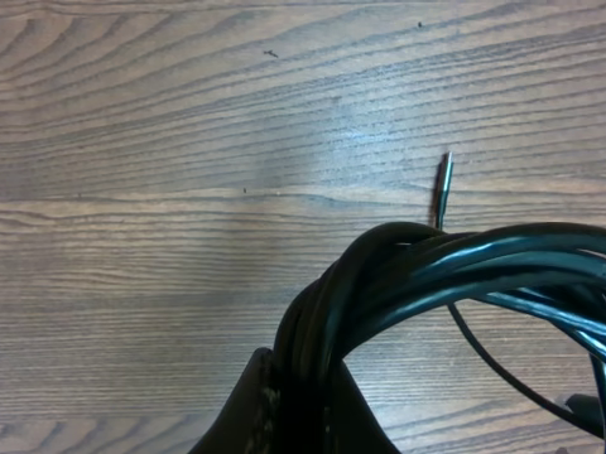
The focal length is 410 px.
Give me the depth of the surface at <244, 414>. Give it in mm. The surface at <244, 414> sits 64 mm from the camera.
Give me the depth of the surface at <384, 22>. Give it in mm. The surface at <384, 22> sits 277 mm from the camera.
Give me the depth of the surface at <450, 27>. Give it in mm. The surface at <450, 27> sits 278 mm from the camera.
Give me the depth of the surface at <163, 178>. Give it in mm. The surface at <163, 178> sits 285 mm from the camera.
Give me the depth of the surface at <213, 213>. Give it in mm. The surface at <213, 213> sits 287 mm from the camera.
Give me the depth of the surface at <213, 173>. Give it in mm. The surface at <213, 173> sits 284 mm from the camera.
